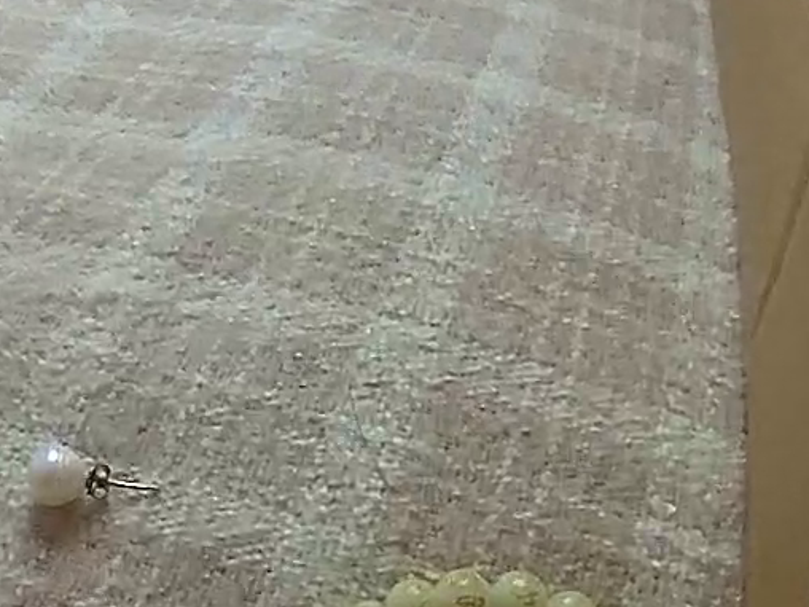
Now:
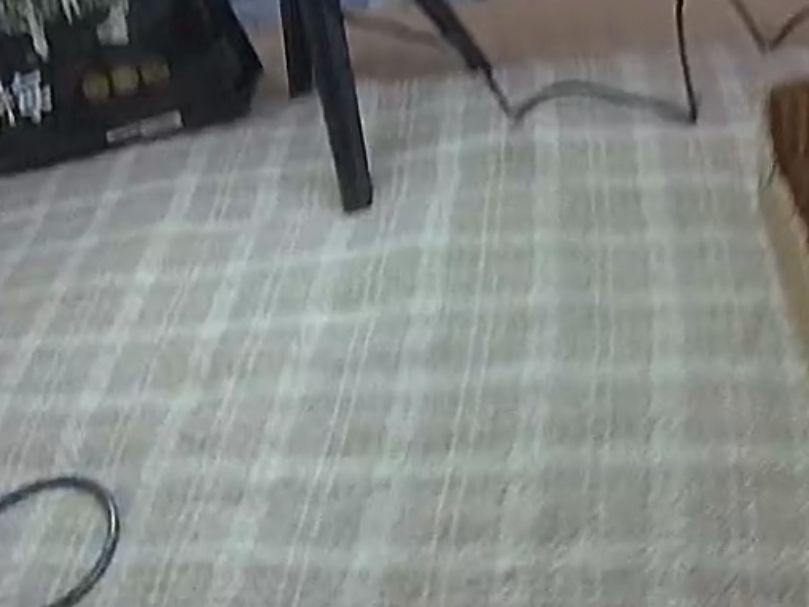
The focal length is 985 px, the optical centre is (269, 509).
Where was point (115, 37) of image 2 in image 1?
out of view
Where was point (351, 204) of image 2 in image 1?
out of view
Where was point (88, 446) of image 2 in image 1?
out of view
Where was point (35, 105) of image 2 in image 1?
out of view
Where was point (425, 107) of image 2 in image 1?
out of view
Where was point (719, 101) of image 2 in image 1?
out of view
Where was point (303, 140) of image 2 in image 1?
out of view
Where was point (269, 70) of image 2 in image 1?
out of view
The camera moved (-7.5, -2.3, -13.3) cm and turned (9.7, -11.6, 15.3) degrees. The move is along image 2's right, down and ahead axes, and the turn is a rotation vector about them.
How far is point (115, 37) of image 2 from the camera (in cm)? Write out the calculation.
Match in image 1: out of view, so can't triangulate
Depth by eye ~ 51.0 cm
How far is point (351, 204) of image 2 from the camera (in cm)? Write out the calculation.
Match in image 1: out of view, so can't triangulate
Depth by eye ~ 44.8 cm
